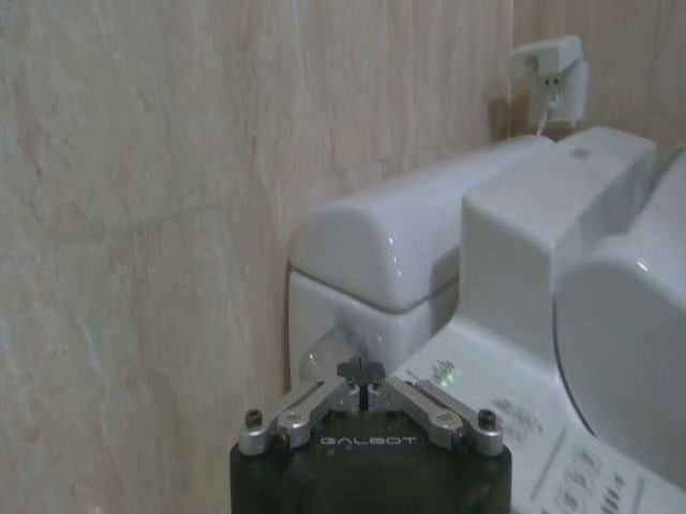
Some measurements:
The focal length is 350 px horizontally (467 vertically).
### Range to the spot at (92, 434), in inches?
11.5 inches

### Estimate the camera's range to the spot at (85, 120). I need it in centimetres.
26.9 centimetres

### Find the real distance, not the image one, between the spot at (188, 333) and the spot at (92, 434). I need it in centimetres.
9.4 centimetres

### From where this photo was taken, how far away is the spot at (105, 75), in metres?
0.276 metres

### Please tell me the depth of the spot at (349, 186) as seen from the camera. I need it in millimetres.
477 millimetres

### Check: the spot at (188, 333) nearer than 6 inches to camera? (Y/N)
N

